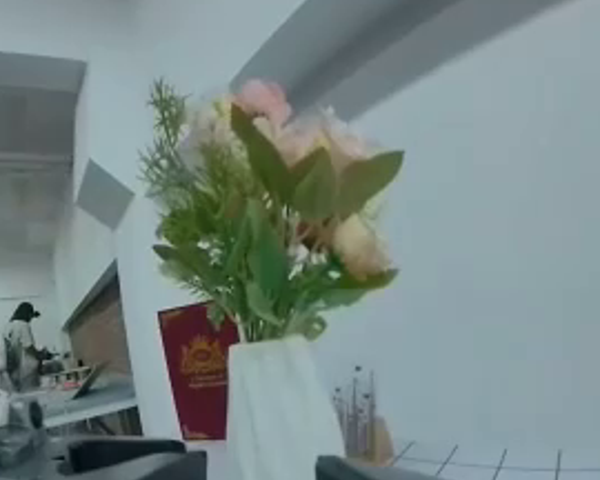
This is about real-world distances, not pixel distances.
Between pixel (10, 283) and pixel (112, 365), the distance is 432.5 cm.
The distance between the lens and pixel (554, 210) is 41.3 cm.
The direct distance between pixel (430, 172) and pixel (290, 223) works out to 45.5 cm.
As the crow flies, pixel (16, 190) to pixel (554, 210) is 495.1 cm.
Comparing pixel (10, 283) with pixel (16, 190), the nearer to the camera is pixel (16, 190).
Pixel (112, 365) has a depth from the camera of 240.2 cm.
